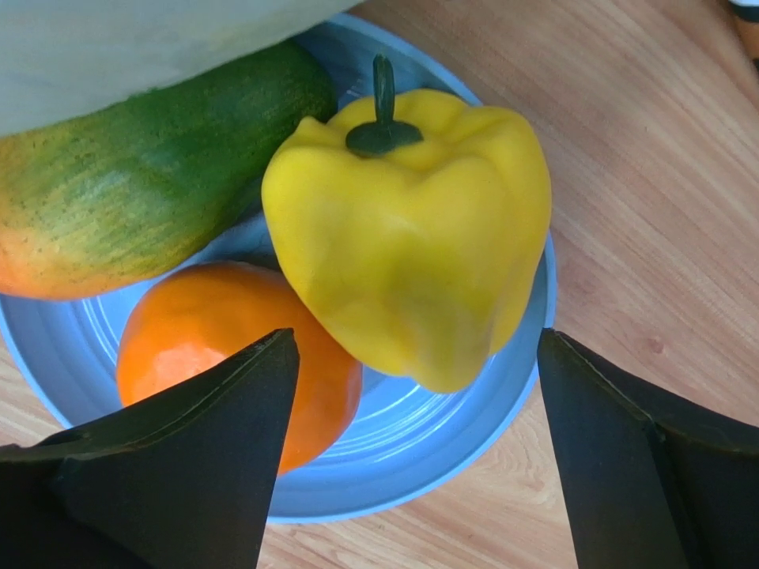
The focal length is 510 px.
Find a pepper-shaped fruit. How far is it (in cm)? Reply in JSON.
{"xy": [409, 184], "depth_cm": 12.0}
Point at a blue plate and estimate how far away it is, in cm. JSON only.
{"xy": [419, 433], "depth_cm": 22.6}
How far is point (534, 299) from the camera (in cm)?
19.0
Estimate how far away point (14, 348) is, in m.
0.180
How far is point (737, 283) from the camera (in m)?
0.214
